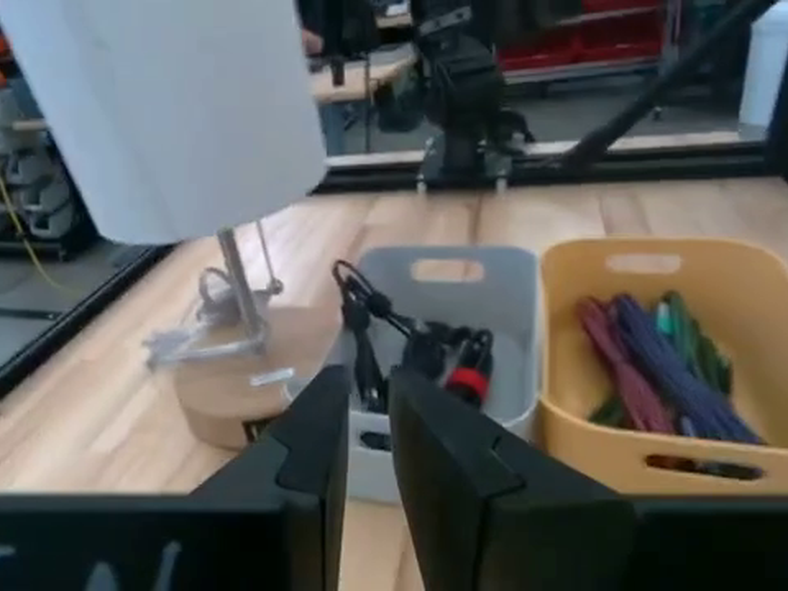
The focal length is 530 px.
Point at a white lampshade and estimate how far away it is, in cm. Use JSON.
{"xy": [166, 79], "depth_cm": 25.6}
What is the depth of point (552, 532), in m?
0.046
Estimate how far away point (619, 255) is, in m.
0.404
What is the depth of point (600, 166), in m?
0.738
